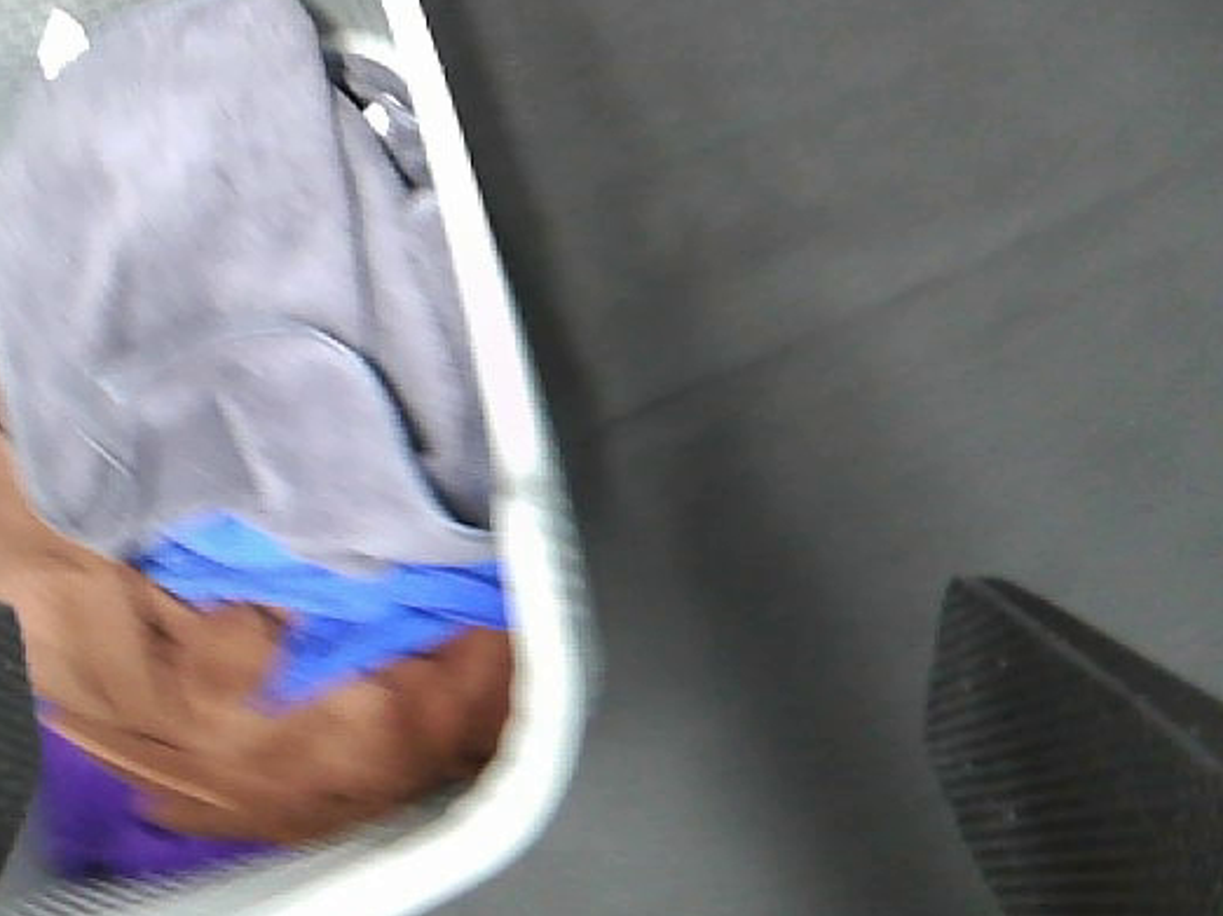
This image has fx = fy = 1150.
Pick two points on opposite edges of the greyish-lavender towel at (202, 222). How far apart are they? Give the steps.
True size ≈ 22.4 cm
Edge pixels: (159, 3), (264, 531)
Size in pixels = √((264 - 159)² + (531 - 3)²) = 538 px
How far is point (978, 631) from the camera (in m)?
0.111
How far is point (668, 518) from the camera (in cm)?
46.5
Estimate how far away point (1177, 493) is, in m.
0.426
